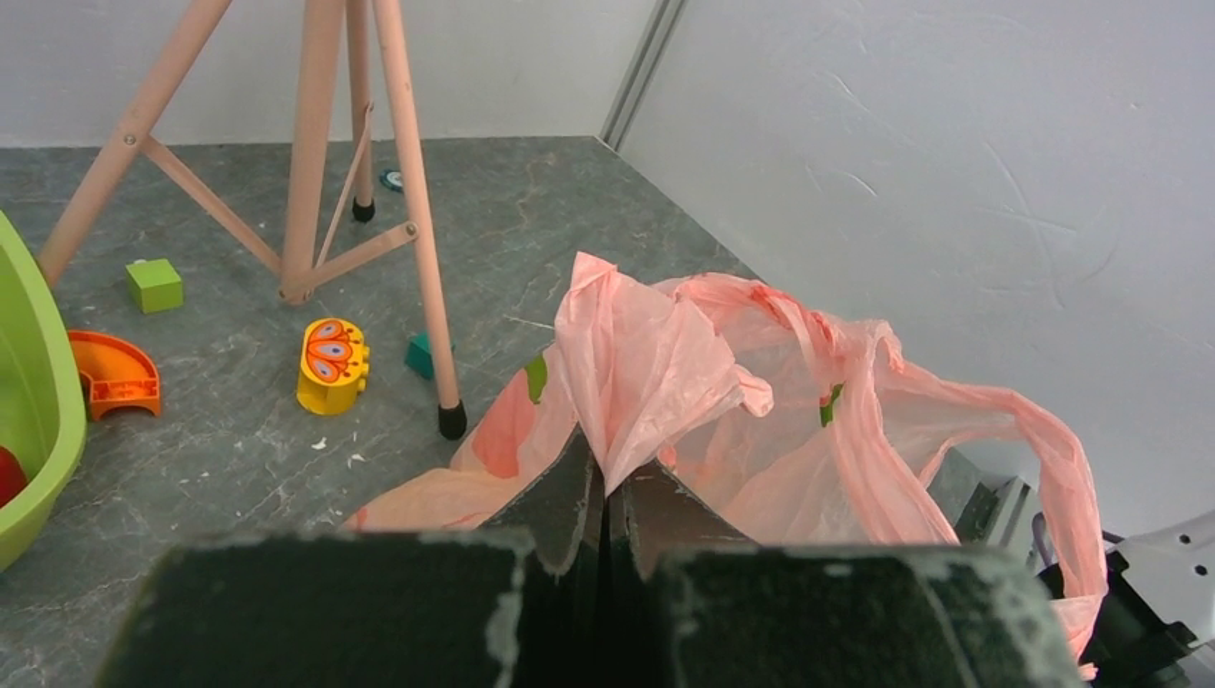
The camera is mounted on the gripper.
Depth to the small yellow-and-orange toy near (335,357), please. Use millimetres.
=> 419 mm
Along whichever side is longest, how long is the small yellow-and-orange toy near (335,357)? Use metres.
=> 0.069 m
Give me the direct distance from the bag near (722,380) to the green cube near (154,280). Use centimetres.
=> 45.2 cm
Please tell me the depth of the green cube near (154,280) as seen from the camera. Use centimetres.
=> 41.3 cm
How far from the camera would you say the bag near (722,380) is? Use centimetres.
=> 10.9 cm
